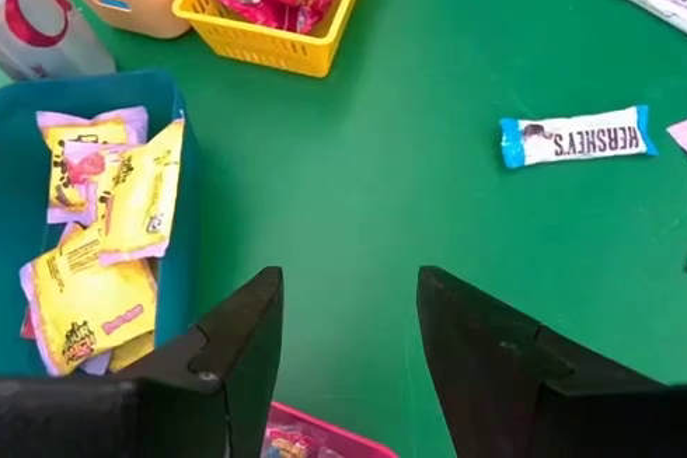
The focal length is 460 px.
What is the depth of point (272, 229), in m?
0.300
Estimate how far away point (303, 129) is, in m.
0.322
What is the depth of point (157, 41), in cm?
36.6
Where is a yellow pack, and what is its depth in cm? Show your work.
Pixel: (90, 299)
Endpoints: (34, 322), (146, 264)
Apparent size = sqrt((146 - 34)^2 + (322 - 264)^2) = 126 px
Actual size ≈ 7.7 cm
Depth = focal length * actual size / apparent size = 460 * 7.7 / 126 = 28.1 cm
